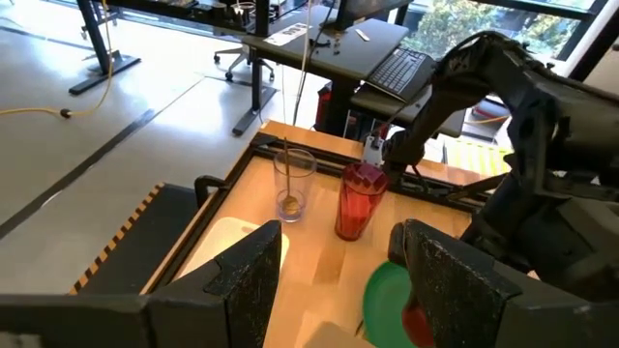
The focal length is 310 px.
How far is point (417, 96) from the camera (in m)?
1.026
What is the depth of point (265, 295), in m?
0.085
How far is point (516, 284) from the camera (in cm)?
6.2
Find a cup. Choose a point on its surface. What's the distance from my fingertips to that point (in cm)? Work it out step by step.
Where the fingertips would meet: pixel (341, 232), depth ≈ 11.0 cm
Cup: pixel (360, 201), depth ≈ 57.7 cm
Ahead = object depth - fingertip depth = 57.7 - 11.0 = 46.7 cm
Right of the fingertips ≈ 7.8 cm
Down from the fingertips ≈ 2.6 cm
Straight-line distance = sqrt(ahead^2 + right^2 + down^2) = sqrt(46.7^2 + 7.8^2 + 2.6^2) = 47.4 cm
